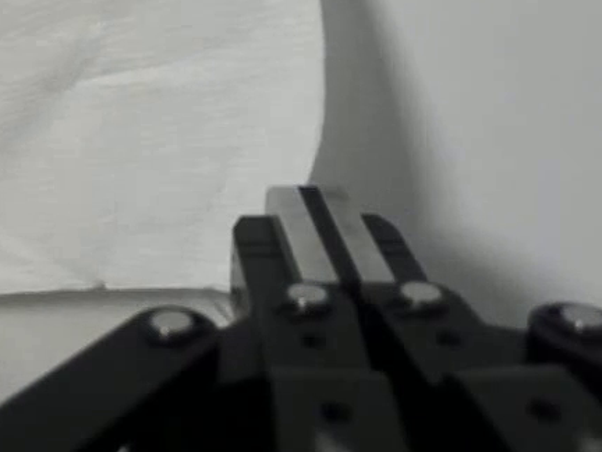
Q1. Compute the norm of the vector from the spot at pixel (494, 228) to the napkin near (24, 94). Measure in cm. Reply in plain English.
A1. Measured in 3D, the distance from the spot at pixel (494, 228) to the napkin near (24, 94) is 10.9 cm.

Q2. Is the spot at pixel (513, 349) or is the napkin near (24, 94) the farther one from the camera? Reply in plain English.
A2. Of the spot at pixel (513, 349) and the napkin near (24, 94), the more distant from the viewpoint is the napkin near (24, 94).

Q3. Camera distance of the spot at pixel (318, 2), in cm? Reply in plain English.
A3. Looking through the camera, the spot at pixel (318, 2) is about 19.0 cm away.

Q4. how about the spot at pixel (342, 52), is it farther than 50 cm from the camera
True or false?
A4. false

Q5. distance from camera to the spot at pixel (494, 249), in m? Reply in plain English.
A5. The spot at pixel (494, 249) has a depth from the camera of 0.223 m.

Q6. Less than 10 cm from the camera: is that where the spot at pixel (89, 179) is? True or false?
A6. false

